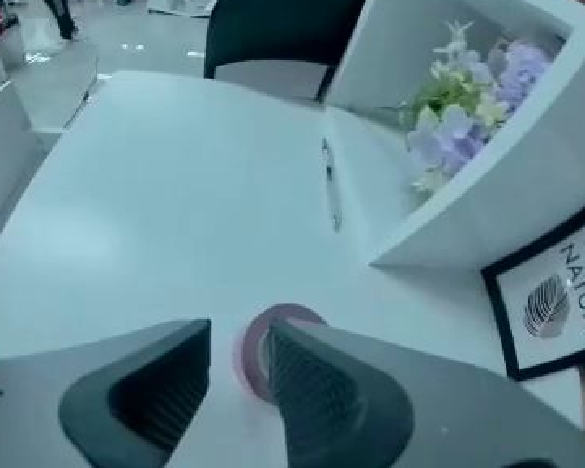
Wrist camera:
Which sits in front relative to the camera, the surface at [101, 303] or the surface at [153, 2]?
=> the surface at [101, 303]
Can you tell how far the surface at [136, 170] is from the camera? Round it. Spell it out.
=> twenty-two centimetres
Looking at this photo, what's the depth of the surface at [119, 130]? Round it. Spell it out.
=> twenty-three centimetres
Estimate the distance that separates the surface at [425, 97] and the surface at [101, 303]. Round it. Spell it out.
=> thirty-three centimetres
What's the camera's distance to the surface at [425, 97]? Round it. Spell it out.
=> twenty centimetres
